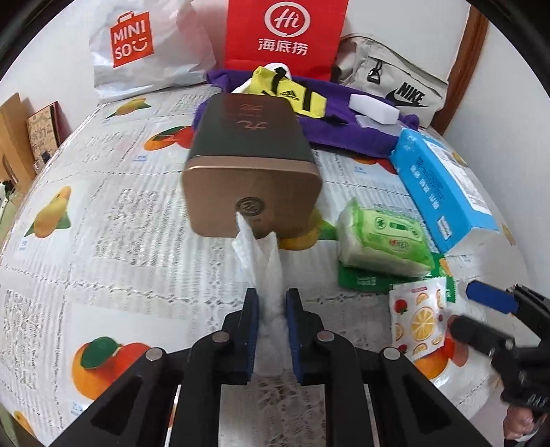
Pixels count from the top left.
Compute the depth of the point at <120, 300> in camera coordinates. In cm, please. Approximately 10.8 cm.
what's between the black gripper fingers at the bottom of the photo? a white tissue
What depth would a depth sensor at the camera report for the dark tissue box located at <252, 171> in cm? Approximately 11.2 cm.
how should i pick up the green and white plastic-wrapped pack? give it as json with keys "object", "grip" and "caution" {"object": "green and white plastic-wrapped pack", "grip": "close gently on its two opposite sides", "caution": "don't squeeze hard, the wrapping could tear or slip"}
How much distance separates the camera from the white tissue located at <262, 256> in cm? Approximately 13.7 cm.
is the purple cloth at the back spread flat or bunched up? bunched up
